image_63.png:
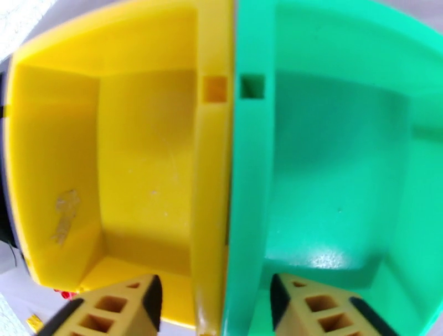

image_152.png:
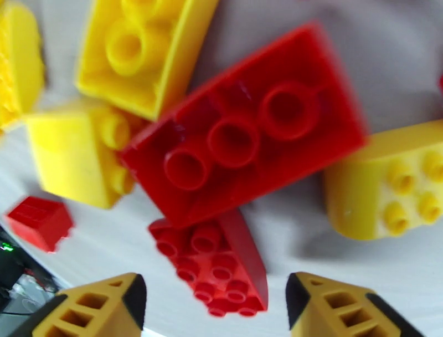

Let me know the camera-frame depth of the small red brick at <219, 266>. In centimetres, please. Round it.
8 centimeters
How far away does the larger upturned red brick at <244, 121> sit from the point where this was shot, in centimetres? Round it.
5 centimeters
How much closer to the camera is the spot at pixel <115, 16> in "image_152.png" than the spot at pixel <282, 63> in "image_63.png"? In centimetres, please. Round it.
6 centimeters
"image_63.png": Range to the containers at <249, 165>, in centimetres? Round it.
6 centimeters
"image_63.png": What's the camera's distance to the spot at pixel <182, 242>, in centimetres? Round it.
15 centimeters
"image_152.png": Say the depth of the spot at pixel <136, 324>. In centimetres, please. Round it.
7 centimeters
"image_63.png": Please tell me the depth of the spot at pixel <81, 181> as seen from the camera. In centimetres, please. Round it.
14 centimeters
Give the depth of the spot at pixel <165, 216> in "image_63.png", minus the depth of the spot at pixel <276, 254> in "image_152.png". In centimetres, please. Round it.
5 centimeters
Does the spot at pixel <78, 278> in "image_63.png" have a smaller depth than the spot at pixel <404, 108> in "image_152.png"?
No
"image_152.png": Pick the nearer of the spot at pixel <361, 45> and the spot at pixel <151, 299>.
The spot at pixel <361, 45>
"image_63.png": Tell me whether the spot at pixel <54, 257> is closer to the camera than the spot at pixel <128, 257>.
Yes
